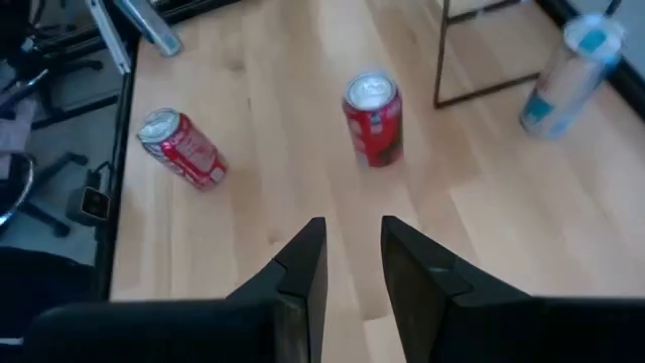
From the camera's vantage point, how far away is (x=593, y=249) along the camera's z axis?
33.9cm

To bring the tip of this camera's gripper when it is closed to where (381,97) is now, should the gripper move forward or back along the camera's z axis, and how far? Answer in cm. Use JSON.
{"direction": "forward", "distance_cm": 22.2}

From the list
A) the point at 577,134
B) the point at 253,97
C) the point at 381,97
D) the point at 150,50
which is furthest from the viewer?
the point at 150,50

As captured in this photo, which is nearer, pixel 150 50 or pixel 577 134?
pixel 577 134

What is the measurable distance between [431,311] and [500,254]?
0.341 m

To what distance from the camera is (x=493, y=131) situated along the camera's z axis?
42.4cm

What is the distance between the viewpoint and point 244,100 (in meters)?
0.545

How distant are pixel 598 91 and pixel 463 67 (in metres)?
0.169

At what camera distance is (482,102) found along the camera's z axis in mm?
447

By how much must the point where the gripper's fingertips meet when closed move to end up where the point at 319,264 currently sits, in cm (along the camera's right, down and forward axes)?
(-1.1, 0.1, -3.3)

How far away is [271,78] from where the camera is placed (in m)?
0.555

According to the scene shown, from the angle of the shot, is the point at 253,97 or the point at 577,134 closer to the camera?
the point at 577,134

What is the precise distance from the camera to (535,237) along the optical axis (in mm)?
356

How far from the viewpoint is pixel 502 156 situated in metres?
0.406

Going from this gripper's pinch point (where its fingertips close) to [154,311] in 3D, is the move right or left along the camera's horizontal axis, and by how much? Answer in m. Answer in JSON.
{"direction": "left", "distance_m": 0.029}

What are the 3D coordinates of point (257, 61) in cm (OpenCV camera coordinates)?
(-11.7, -21.4, 58.3)

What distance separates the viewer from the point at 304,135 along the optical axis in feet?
1.588

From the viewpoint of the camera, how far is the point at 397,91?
1.093ft

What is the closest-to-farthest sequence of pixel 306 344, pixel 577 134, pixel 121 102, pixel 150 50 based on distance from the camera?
pixel 306 344, pixel 577 134, pixel 121 102, pixel 150 50

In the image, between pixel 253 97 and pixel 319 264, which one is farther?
pixel 253 97

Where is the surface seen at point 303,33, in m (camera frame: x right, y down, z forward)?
(-0.035, -0.265, 0.589)

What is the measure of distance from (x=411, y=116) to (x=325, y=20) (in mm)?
268

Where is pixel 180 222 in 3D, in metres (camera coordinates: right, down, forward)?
(-0.201, 0.058, 0.462)

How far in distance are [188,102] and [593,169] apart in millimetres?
593

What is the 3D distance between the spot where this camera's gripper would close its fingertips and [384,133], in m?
0.259

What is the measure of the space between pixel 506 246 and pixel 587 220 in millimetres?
91

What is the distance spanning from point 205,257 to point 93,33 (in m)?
0.601
